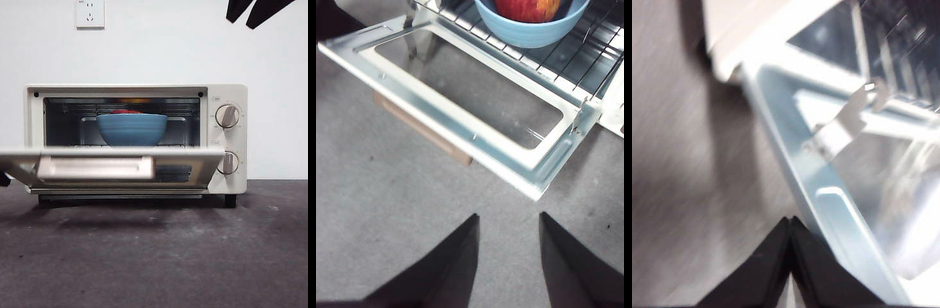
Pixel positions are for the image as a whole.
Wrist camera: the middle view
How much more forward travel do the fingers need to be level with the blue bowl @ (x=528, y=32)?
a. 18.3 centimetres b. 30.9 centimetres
a
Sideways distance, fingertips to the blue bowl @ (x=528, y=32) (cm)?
right 1.8 centimetres
